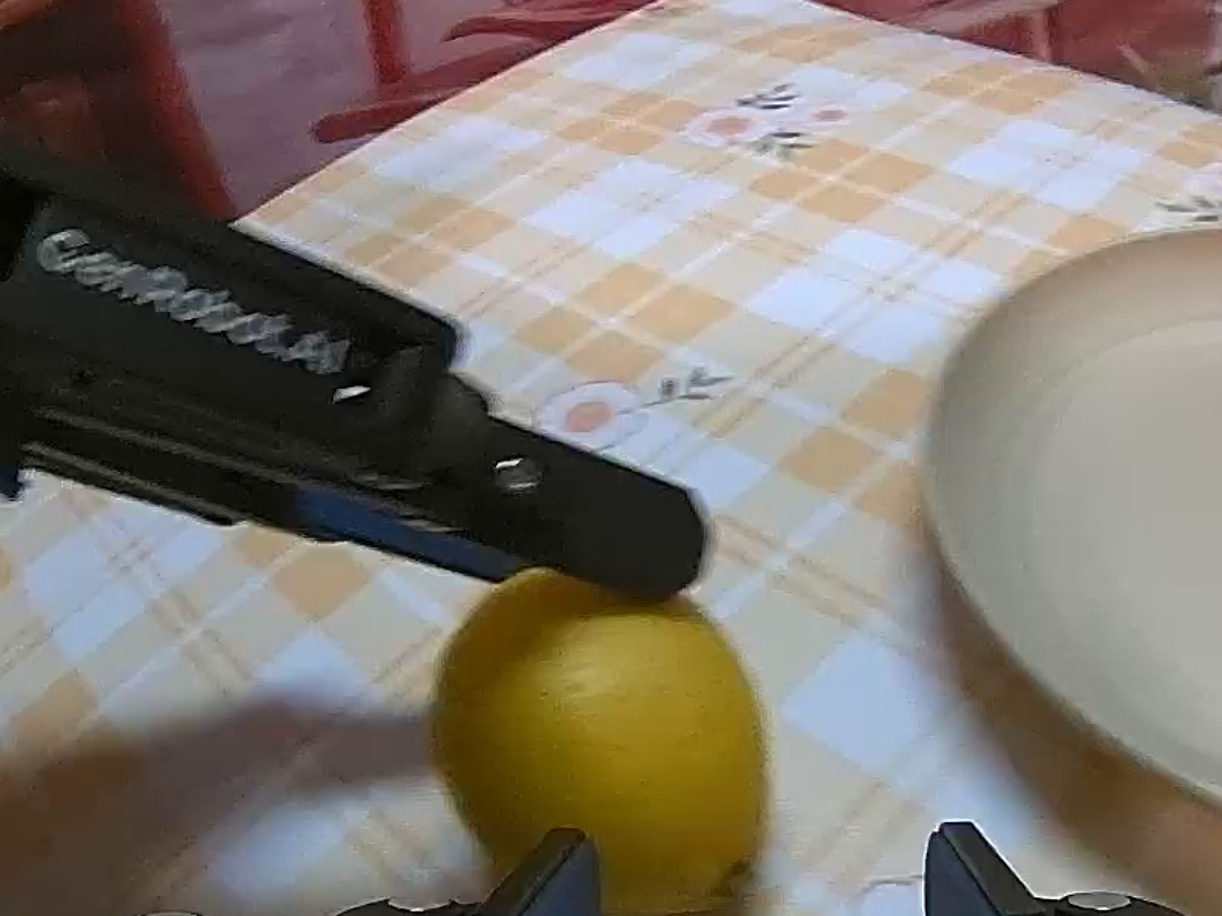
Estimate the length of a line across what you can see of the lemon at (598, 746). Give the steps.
True span: about 5.3 cm
Edges: (433, 710), (765, 784)
Apparent span = sqrt((765 - 433)^2 + (784 - 710)^2) = 340 px
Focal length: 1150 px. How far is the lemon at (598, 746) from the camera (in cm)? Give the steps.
Distance = focal length * true span / apparent span = 1150 * 5.3 / 340 = 17.9 cm
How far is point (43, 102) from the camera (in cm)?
52.1
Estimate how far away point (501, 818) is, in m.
0.172
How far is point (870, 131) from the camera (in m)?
0.407
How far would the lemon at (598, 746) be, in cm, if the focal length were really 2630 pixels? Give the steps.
Distance = focal length * true span / apparent span = 2630 * 5.3 / 340 = 41.0 cm
